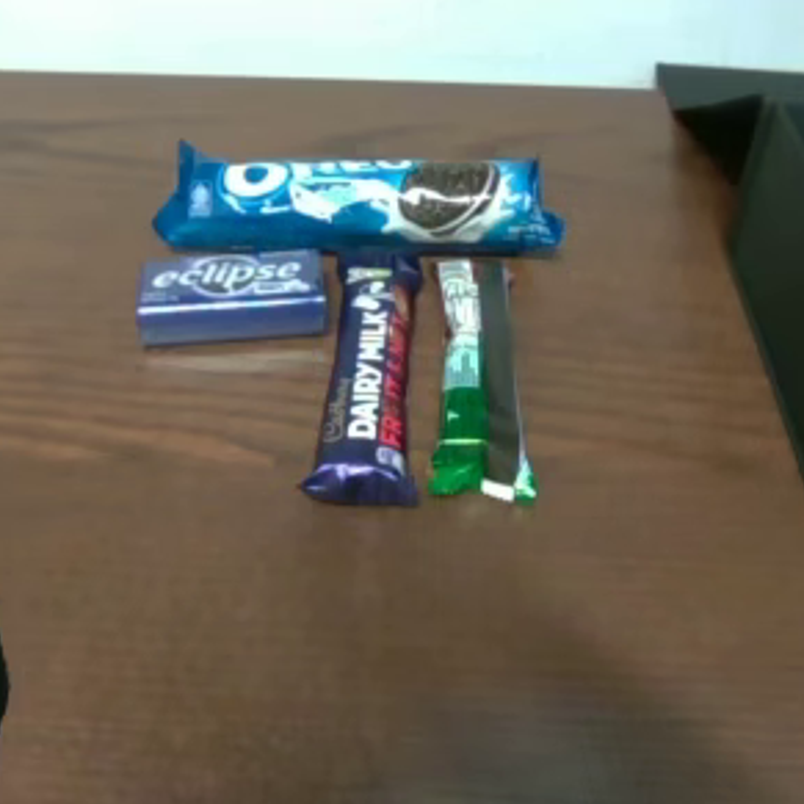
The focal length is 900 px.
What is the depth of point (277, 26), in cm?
61.6
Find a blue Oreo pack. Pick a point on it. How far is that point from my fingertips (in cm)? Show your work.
Where the fingertips would meet: pixel (399, 648), depth ~ 9.5 cm
Blue Oreo pack: pixel (410, 205), depth ~ 40.9 cm
Forward = object depth - fingertip depth = 40.9 - 9.5 = 31.4 cm
Right of the fingertips ~ 0.2 cm
Down from the fingertips ~ -9.1 cm
Total distance = sqrt(forward**2 + right**2 + down**2) = sqrt(31.4**2 + 0.2**2 + (-9.1)**2) = 32.7 cm
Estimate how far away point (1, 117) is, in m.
0.56
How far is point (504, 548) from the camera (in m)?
0.30
